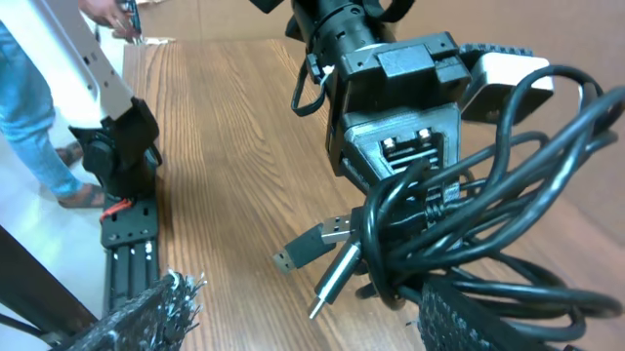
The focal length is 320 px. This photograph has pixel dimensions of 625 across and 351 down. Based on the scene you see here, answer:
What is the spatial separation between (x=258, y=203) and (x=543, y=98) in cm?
41.2

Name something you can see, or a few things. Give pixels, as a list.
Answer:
- cables [488, 224]

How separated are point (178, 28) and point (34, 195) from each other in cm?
109.0

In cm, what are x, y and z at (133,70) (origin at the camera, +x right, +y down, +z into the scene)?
(-42.3, -24.8, 75.5)

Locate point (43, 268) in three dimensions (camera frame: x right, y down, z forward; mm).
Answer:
(-164, 59, 194)

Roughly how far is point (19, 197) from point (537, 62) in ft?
5.982

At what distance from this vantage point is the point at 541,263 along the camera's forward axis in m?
0.509

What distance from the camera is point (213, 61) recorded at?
2.734 feet

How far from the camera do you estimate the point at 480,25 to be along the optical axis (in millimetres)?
756

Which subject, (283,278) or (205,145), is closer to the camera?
(283,278)

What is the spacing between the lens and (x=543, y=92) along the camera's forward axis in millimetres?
184

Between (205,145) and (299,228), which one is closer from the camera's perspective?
(299,228)

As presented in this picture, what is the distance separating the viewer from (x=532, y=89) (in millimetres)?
183

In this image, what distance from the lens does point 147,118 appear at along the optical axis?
40.5 cm

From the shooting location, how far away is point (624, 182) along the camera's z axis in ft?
1.787

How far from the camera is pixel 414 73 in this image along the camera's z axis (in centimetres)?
15.8

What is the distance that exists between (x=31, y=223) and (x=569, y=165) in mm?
1706

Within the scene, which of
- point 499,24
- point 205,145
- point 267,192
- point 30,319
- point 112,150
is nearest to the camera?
point 30,319
